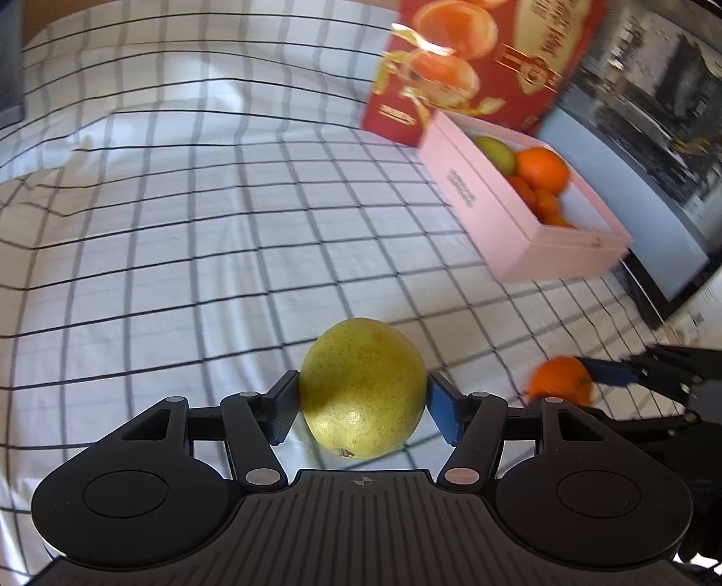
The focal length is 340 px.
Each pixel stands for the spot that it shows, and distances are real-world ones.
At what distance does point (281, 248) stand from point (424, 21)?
28.8cm

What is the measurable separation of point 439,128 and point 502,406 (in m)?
0.33

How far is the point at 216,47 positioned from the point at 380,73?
0.614 feet

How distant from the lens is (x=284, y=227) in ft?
0.82

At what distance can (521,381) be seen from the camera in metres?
0.22

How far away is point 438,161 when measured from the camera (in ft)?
1.11

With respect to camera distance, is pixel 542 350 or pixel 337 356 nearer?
pixel 337 356

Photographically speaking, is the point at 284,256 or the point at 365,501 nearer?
the point at 365,501

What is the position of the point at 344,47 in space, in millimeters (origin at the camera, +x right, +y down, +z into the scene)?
(-21, -307, 330)

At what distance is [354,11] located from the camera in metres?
0.29

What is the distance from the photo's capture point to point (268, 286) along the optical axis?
0.21 meters

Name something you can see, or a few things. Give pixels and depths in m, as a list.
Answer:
- pear (363, 388): 0.121 m

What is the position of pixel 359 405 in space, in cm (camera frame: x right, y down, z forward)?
(-0.1, 3.9, 12.0)

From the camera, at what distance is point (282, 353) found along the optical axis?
0.19 meters

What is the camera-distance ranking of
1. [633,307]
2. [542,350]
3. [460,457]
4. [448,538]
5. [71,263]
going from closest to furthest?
[448,538], [460,457], [71,263], [542,350], [633,307]

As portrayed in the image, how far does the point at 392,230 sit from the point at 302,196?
0.268 feet

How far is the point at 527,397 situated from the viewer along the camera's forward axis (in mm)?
207

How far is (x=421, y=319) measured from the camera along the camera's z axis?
230 mm
